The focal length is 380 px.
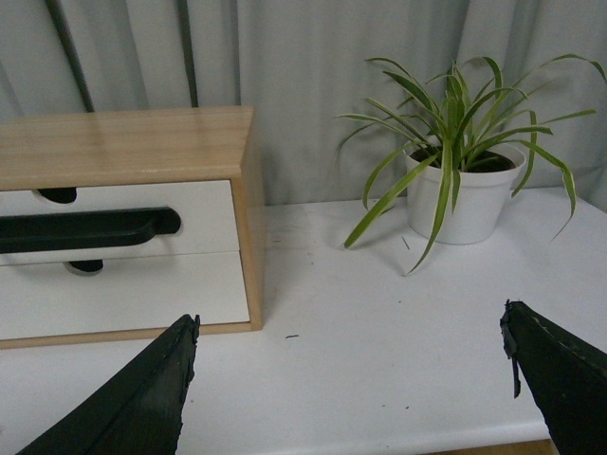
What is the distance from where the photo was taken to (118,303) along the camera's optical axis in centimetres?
41.7

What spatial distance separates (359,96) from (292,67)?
12.1cm

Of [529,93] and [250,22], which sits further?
[529,93]

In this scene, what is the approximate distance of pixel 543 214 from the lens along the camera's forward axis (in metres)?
0.671

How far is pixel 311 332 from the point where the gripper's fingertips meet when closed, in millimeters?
363

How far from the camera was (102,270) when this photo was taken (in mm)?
391

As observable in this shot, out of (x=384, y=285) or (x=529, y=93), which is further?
(x=529, y=93)

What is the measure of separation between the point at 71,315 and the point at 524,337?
0.461 metres

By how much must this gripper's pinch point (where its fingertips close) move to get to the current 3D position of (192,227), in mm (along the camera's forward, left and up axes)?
(269, 117, 27)

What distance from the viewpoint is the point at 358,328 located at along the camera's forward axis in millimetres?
453

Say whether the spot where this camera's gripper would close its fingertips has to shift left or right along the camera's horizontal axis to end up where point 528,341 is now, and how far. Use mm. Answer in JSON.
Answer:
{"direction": "right", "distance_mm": 46}

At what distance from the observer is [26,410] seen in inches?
14.64

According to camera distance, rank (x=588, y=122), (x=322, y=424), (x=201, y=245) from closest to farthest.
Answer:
(x=322, y=424), (x=201, y=245), (x=588, y=122)

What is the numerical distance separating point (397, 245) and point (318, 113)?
0.844 feet

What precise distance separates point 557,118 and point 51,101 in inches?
33.02

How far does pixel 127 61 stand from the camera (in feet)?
1.854

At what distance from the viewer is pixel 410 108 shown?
0.641m

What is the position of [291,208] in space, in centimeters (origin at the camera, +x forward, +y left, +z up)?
(72.7, 2.4, 4.6)

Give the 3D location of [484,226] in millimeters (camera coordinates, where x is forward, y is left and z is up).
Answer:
(581, -278, 9)

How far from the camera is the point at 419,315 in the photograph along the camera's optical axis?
18.48 inches

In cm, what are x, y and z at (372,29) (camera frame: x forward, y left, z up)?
(57.6, -10.5, 31.1)

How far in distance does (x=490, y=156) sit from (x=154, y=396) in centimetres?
63.2

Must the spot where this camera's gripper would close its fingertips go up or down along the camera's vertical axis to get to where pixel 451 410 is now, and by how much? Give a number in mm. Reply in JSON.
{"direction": "down", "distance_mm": 147}

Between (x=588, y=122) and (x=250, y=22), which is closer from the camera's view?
(x=250, y=22)

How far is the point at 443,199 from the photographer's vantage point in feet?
1.632

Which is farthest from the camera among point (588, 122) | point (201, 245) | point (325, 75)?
point (588, 122)

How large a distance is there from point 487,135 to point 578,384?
1.907 feet
